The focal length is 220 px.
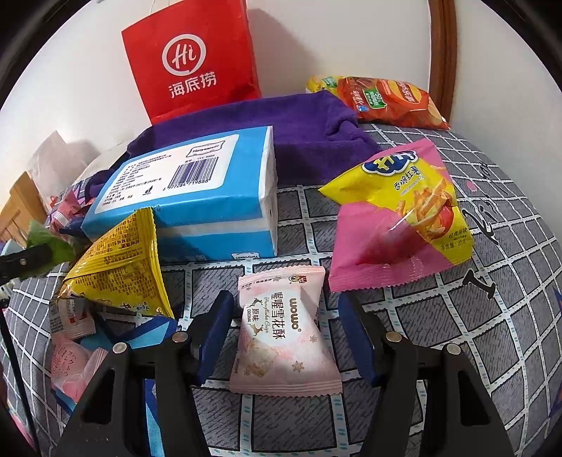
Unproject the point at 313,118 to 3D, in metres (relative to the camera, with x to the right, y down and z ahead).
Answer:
(0.040, -0.175, 0.279)

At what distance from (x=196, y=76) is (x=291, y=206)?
0.322 metres

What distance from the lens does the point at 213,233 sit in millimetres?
122

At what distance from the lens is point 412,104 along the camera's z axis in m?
0.254

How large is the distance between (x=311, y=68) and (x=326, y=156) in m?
0.374

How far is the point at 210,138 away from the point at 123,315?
0.153m

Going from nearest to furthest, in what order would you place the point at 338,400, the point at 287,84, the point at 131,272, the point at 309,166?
the point at 338,400 → the point at 131,272 → the point at 309,166 → the point at 287,84

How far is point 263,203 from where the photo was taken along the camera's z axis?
10.7cm

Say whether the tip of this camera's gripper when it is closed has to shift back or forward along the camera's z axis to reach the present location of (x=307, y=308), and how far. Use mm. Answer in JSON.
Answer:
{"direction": "back", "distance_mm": 25}

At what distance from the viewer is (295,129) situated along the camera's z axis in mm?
271

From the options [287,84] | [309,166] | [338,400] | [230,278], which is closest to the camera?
[338,400]

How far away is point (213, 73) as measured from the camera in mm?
277

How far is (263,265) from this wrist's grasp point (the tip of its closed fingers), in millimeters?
26

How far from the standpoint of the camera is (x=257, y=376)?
0.088 meters

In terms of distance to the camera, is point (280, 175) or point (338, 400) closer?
point (338, 400)

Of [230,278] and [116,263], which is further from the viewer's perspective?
[230,278]

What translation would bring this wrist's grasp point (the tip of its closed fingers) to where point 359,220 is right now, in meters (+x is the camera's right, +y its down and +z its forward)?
(0.045, -0.048, 0.000)

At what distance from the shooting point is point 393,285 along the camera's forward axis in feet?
0.396

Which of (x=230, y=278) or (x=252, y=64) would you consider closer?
(x=230, y=278)

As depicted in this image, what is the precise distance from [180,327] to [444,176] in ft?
0.623

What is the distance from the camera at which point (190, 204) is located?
0.347 feet

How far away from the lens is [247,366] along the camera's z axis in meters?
0.090

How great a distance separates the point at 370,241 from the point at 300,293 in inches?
1.90

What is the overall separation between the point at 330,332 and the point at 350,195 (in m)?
0.087

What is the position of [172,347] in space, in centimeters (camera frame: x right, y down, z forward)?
(-4.1, 3.9, 6.4)

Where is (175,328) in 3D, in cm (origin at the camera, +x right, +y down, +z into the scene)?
(-7.0, 5.7, 11.7)

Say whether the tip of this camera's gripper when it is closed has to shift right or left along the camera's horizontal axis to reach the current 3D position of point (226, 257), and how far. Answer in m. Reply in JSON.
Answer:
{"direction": "left", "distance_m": 0.041}
